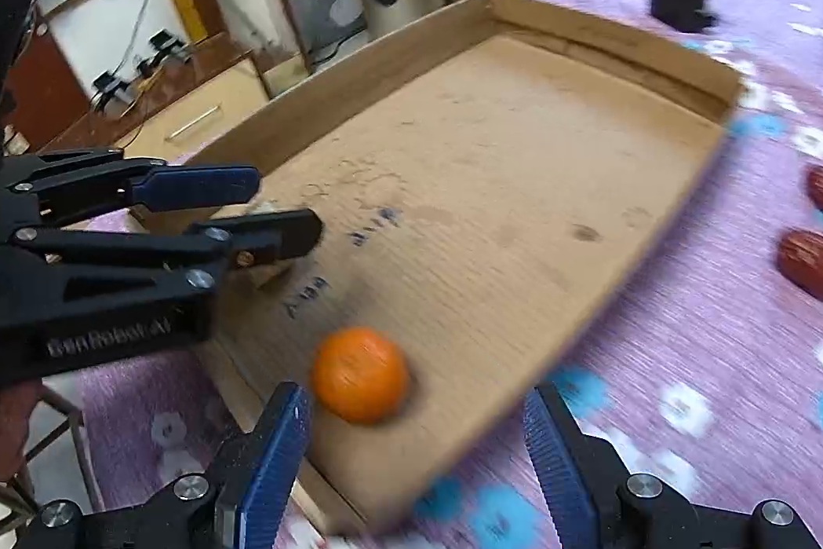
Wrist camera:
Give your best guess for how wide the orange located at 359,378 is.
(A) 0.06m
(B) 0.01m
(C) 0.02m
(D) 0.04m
D

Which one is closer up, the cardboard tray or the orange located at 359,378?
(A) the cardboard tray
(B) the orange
B

